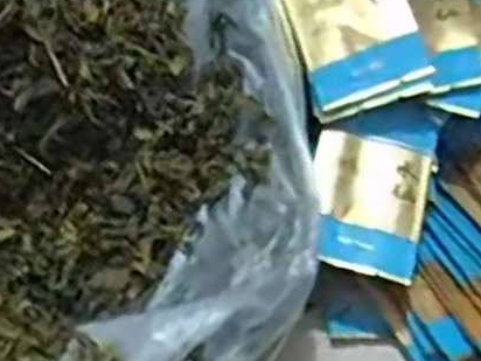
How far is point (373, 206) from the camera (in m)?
0.415
